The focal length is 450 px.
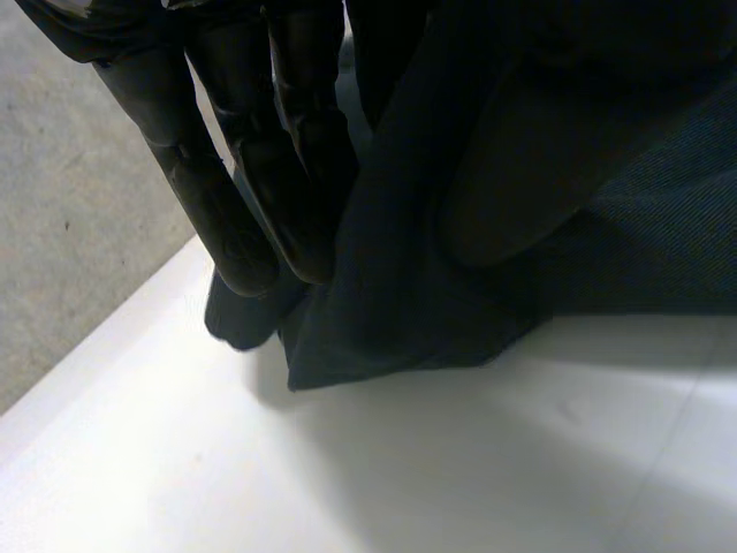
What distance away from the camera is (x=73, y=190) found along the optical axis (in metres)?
0.483

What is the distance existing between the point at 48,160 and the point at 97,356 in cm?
21.3

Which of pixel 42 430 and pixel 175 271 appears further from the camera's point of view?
pixel 175 271

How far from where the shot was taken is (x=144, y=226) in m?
0.527

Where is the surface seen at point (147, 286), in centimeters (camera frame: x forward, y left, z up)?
(51.4, 25.3, -0.7)

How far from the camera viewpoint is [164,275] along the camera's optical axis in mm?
508

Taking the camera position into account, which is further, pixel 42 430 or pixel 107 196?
pixel 107 196

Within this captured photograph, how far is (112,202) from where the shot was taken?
1.658 feet

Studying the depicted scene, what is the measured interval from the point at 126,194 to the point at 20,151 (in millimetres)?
101

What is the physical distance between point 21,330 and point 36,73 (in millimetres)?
265

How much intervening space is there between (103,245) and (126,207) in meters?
0.050

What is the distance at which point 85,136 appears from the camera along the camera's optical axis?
0.482m

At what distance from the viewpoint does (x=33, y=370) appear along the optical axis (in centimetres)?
48.6

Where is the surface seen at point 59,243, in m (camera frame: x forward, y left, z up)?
(0.483, 0.334, 0.040)

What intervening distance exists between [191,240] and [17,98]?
215 millimetres

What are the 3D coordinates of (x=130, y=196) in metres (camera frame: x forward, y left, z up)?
(0.515, 0.274, 0.096)

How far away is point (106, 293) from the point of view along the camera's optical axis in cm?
51.5

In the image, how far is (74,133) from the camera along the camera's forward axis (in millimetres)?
476

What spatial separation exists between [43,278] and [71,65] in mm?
226

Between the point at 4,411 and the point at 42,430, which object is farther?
the point at 4,411

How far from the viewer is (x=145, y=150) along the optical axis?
1.694 ft
